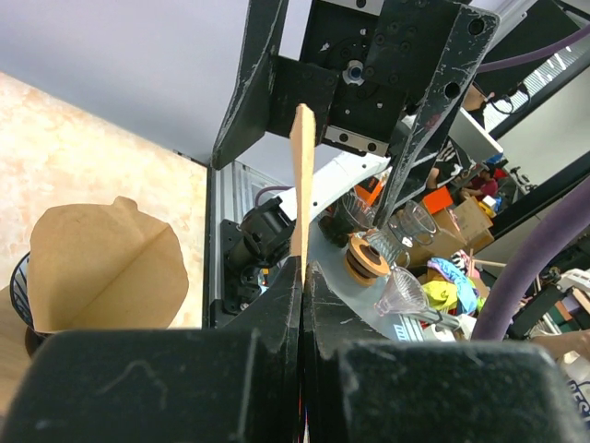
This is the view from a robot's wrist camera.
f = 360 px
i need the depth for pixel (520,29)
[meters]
The estimated depth of pixel (520,29) from the camera is 0.794 m.
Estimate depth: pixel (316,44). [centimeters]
The depth of pixel (316,44) is 23.0 cm.
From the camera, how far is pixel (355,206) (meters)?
Along the camera's viewing axis, pixel (355,206) is 0.890 m out.
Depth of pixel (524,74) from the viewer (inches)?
From where the picture was taken, pixel (524,74) is about 34.0 in away.
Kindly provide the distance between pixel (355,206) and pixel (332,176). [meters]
In the real scene, pixel (355,206) and pixel (332,176) are separated by 0.334 m, point to point.
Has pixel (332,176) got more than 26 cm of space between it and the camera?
yes
